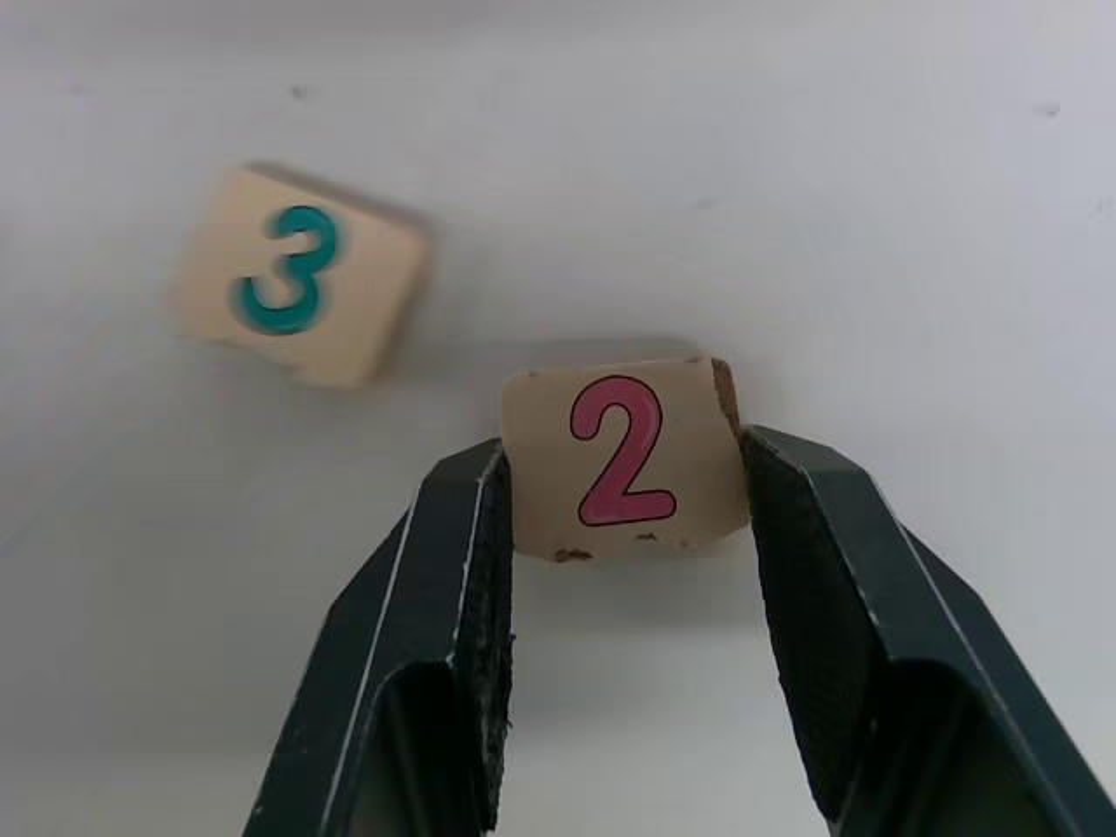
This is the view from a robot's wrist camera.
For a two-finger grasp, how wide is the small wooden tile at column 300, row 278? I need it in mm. 37 mm.
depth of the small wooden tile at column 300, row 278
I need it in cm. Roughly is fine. 11 cm.
